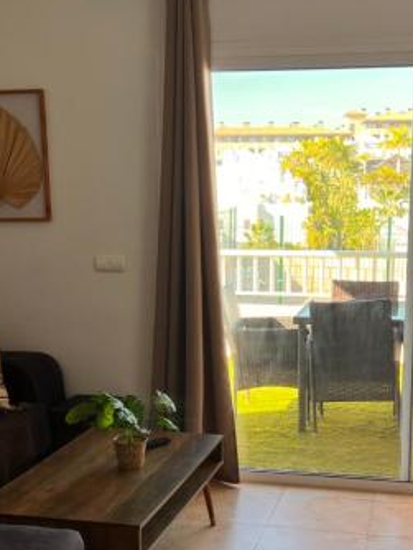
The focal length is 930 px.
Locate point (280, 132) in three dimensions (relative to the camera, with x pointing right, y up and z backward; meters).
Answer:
(0.35, 0.67, -4.49)

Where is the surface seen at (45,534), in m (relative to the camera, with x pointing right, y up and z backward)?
(-0.48, -0.78, -2.74)

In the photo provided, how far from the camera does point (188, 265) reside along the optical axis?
14.2ft

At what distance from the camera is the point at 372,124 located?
4.37m

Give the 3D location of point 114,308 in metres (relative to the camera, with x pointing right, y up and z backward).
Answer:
(-0.46, -0.17, -4.62)

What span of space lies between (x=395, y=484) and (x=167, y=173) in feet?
6.12

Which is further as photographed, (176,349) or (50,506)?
(176,349)

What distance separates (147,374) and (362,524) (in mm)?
1292

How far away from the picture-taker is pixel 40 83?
4.61 m

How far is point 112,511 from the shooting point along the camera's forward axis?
3036 millimetres

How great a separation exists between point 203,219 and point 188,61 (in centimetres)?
71

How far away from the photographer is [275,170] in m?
4.50

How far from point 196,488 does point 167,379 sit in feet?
2.61

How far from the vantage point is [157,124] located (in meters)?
4.50

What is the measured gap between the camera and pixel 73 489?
129 inches

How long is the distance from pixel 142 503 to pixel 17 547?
0.58m

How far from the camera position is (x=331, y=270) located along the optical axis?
4469 millimetres

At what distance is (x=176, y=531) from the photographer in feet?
13.0

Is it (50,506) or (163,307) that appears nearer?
(50,506)

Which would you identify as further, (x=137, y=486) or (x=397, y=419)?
(x=397, y=419)

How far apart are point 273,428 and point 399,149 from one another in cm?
150
